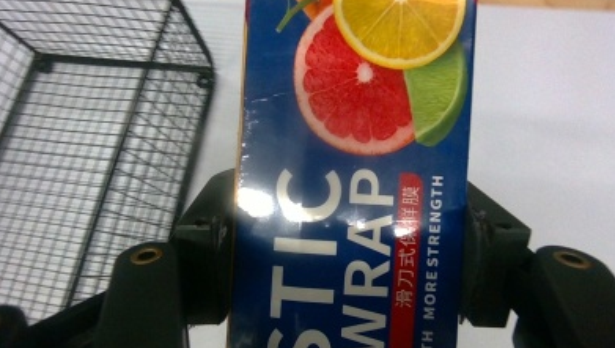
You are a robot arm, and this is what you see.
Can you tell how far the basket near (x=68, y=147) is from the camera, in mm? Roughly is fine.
324 millimeters
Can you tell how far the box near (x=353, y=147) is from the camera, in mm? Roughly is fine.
69 millimeters
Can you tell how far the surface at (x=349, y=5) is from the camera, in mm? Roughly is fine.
66 millimeters
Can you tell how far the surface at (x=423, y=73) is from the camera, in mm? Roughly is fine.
69 millimeters
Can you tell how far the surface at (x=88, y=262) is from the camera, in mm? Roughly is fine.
289 millimeters
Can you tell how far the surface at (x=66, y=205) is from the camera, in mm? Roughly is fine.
306 millimeters
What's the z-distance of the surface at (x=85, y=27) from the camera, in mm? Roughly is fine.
359 millimeters
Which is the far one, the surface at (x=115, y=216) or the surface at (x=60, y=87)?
the surface at (x=60, y=87)
